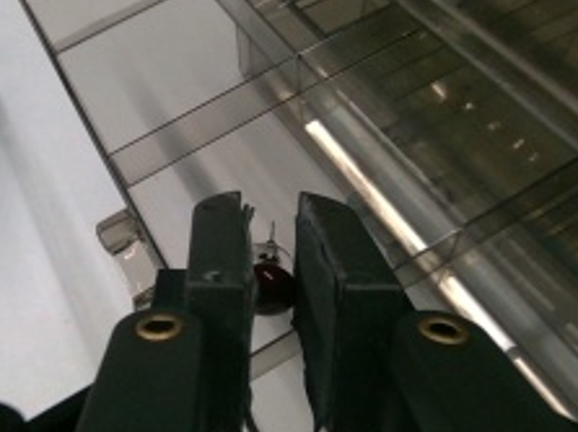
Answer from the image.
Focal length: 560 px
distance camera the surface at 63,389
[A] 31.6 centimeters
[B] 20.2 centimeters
B
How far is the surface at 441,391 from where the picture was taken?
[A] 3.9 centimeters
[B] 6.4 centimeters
B
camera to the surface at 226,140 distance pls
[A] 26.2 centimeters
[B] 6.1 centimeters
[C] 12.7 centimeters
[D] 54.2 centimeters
A
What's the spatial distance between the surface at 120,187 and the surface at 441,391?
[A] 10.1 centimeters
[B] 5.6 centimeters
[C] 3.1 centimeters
A
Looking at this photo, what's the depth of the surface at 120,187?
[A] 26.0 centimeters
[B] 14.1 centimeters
B
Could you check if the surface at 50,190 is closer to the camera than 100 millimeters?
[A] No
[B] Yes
A
